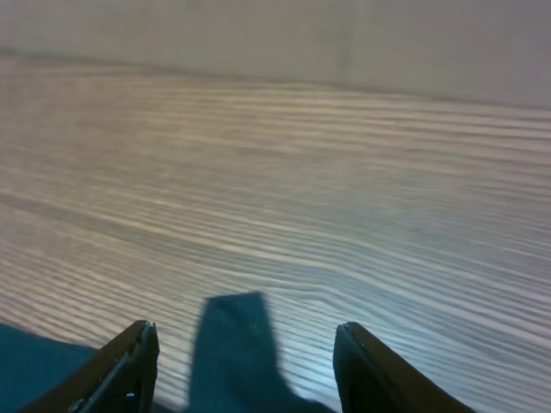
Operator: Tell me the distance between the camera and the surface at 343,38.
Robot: 10.2 inches
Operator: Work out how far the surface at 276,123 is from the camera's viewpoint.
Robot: 11.5 inches
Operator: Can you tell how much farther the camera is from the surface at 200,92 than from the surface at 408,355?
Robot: 5.0 inches
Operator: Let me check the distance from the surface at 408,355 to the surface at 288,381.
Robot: 2.4 inches
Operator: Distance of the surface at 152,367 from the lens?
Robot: 3.6 inches
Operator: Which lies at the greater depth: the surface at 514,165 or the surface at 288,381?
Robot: the surface at 514,165
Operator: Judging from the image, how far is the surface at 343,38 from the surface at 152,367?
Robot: 9.6 inches
